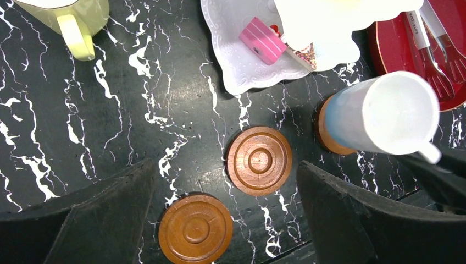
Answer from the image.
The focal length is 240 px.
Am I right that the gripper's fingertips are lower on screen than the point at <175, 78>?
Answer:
Yes.
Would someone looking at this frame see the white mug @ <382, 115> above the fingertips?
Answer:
Yes.
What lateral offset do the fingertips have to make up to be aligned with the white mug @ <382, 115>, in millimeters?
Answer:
Should be 181 mm to the right.
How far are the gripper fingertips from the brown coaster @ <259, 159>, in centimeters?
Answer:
The fingertips are 23.3 cm from the brown coaster @ <259, 159>.
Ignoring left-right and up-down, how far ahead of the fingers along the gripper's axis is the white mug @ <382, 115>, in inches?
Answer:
Roughly 4.3 in.
